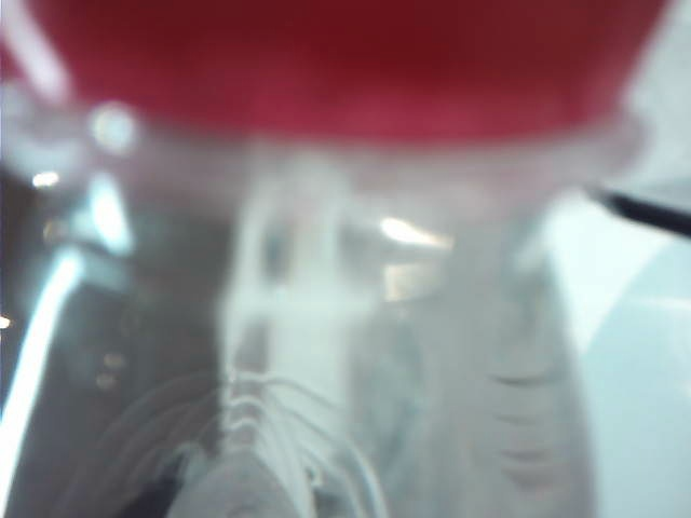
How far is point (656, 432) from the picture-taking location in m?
0.164

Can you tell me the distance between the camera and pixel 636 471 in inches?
6.85

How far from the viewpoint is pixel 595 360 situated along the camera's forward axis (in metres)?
0.182

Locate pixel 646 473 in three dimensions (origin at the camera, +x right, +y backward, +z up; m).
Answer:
(0.101, -0.170, -0.074)

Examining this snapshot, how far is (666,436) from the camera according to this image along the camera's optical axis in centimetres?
16.1

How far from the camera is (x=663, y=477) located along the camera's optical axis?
0.164 m

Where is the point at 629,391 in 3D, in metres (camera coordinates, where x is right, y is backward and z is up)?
(0.095, -0.170, -0.045)

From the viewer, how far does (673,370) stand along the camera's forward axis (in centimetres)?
15.4

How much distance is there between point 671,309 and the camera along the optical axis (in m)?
0.151

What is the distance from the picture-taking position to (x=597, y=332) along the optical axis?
17.8cm

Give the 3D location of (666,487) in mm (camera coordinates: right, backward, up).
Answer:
(104, -164, -76)

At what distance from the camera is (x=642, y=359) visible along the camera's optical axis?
16.3cm
